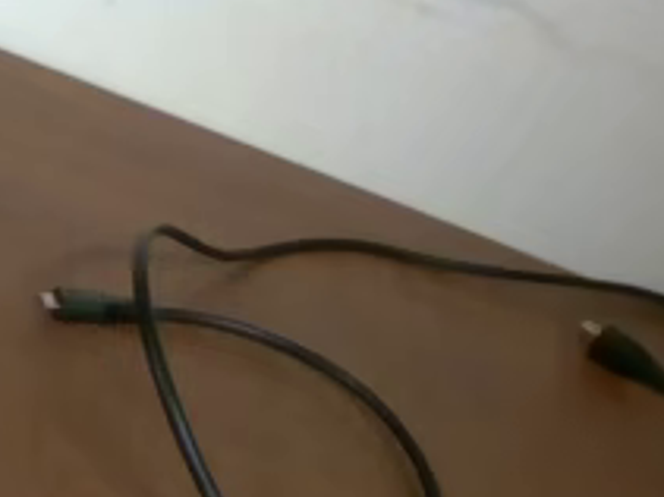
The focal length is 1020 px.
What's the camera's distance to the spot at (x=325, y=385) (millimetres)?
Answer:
447 millimetres
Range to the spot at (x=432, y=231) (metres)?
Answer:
0.64 metres
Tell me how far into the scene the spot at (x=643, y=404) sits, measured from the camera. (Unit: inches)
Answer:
22 inches
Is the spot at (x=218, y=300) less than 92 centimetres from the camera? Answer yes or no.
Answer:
yes
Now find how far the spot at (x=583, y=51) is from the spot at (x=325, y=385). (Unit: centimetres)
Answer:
27 centimetres
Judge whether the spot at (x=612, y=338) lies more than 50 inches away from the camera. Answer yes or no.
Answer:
no
